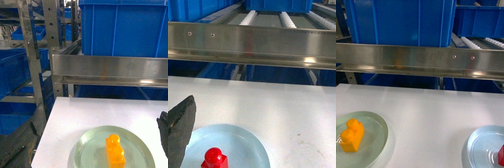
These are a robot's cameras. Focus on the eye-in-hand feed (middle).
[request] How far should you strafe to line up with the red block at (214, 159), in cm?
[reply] Left by 7.1cm.
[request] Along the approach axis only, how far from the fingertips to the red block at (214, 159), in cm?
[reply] 8.5cm.
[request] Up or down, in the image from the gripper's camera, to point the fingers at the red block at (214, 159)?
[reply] Down.
